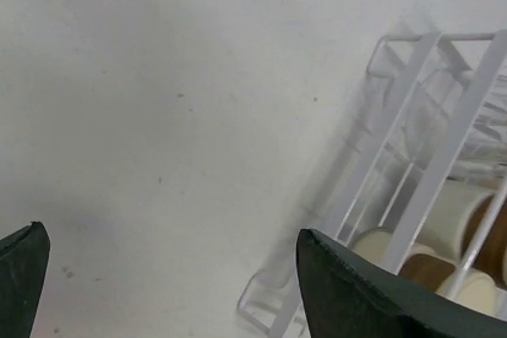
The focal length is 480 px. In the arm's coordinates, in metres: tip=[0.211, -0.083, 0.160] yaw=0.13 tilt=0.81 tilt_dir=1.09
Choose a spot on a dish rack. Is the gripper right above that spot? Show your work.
Dish rack: at (467, 99)
Going straight down, the gripper lands at: (44, 152)
Offset right in the image ≈ 0.243 m
Offset up in the image ≈ 0.031 m
Image right, in the arm's axes = (cos(yaw), sin(yaw)) = (cos(0.13), sin(0.13)) = (0.992, 0.130)
Image up, in the arm's axes = (-sin(yaw), cos(yaw)) = (-0.130, 0.992)
Move = offset right · image right + offset up · image up = 0.243 · (0.992, 0.130) + 0.031 · (-0.130, 0.992) = (0.237, 0.062) m
Goal = tip + move = (0.211, -0.083) + (0.237, 0.062) = (0.448, -0.021) m
Length of the move = √(0.237² + 0.062²) = 0.245 m
Lined up (within 0.02 m)? 0.245 ≥ 0.02, so no
